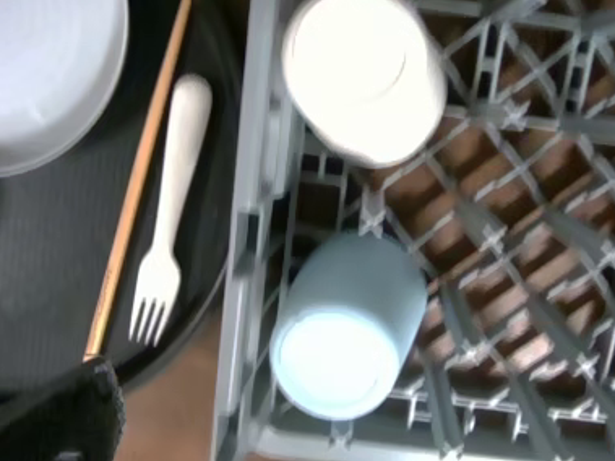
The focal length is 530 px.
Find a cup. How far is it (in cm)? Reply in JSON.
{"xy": [352, 305], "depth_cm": 22.2}
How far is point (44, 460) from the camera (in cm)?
7.6
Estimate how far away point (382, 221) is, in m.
0.304
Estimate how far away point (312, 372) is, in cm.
22.4
